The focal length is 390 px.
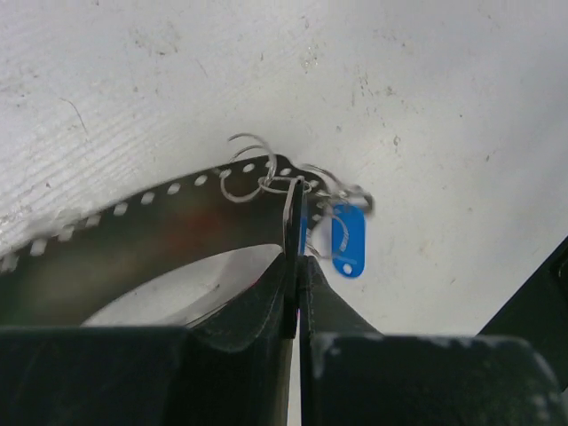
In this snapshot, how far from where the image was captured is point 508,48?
0.968 ft

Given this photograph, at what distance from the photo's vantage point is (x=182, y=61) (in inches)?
8.44

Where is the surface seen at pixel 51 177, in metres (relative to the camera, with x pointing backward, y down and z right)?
(-0.197, -0.017, -0.115)

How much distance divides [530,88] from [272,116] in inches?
9.06

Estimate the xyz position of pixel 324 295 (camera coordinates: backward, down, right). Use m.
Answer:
(-0.099, 0.021, 0.011)

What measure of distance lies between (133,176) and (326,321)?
161 millimetres

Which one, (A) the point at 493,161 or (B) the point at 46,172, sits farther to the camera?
(A) the point at 493,161

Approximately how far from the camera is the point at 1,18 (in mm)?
187

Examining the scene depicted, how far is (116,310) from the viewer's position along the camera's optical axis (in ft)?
0.696

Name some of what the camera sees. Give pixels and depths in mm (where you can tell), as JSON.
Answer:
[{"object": "dark curved band", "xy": [160, 232]}, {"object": "blue key", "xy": [348, 240], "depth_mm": 255}]

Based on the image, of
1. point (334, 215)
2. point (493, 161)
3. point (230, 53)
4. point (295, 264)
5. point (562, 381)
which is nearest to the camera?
point (295, 264)

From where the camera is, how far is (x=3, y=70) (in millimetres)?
188

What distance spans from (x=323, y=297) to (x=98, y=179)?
15.5cm

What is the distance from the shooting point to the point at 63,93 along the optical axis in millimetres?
197

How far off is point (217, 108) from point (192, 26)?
0.046 m

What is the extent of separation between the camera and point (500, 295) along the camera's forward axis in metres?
0.313

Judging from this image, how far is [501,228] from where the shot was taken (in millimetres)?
307

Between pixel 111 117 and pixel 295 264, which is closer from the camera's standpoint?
pixel 295 264
